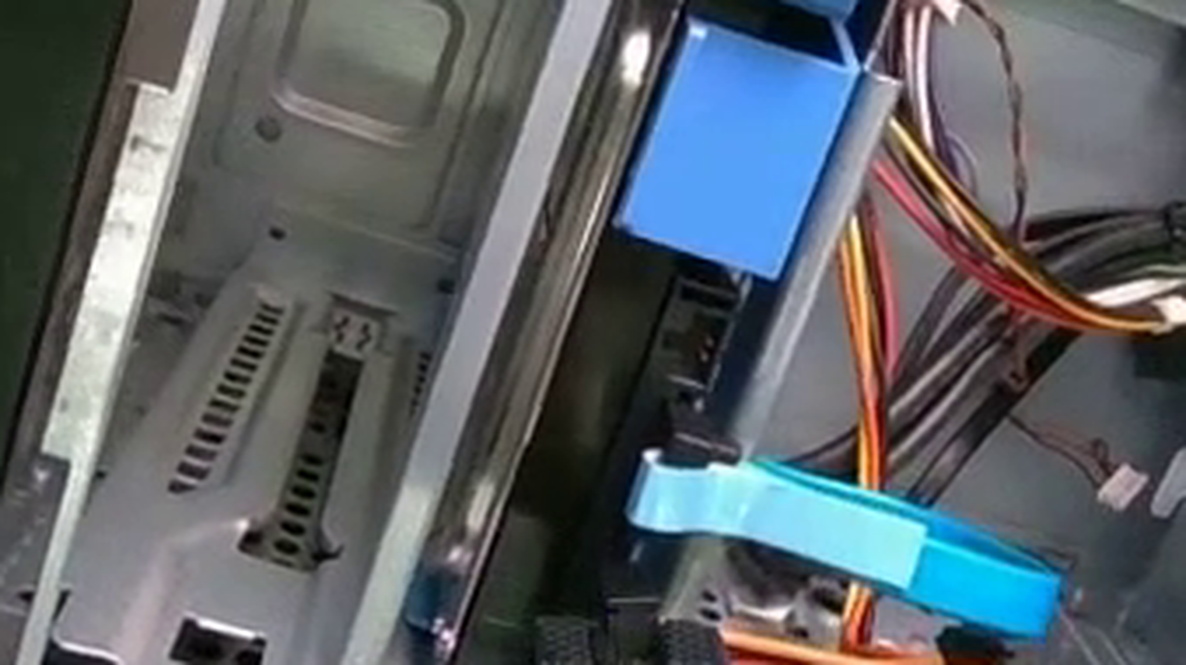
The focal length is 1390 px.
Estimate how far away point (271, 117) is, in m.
0.320
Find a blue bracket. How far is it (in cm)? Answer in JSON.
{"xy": [886, 544], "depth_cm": 16.7}
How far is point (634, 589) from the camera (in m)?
0.180
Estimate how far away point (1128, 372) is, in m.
0.340
